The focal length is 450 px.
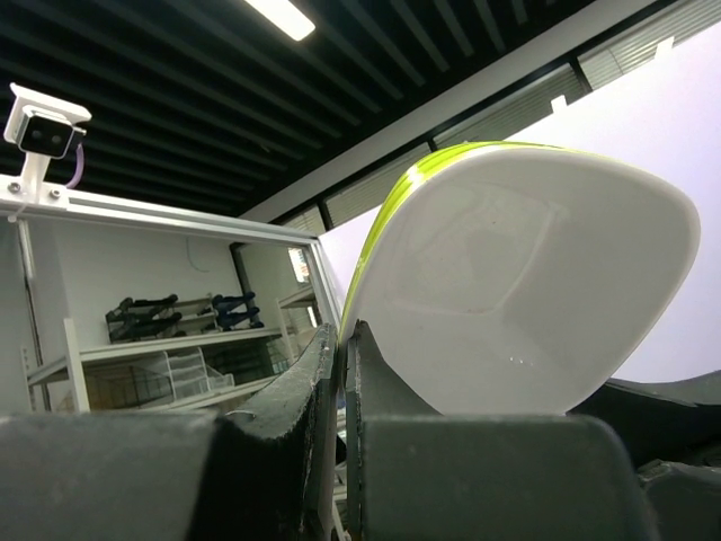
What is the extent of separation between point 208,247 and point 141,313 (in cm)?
92.8

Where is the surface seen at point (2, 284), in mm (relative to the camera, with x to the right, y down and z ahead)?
(-1916, 58, 2342)

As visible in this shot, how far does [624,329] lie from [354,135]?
297.3cm

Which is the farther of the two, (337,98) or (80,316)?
(337,98)

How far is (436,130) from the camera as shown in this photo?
275.7 centimetres

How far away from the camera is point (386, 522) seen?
2.9 centimetres

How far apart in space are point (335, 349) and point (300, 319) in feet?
9.32

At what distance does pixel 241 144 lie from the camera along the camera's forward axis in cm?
282.5

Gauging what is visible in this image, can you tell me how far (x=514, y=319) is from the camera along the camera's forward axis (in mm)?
186

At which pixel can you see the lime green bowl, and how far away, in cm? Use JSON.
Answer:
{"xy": [530, 293], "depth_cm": 17.9}

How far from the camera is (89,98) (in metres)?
2.03

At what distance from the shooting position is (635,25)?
225.9 cm

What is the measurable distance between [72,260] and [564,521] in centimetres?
283.9

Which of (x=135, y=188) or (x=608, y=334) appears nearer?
(x=608, y=334)

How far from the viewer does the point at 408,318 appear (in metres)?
0.18

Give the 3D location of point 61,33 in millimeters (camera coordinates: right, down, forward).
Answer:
(-1251, -998, 1828)

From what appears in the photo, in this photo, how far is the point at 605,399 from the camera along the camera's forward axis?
0.623 feet

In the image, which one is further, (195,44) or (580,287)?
(195,44)
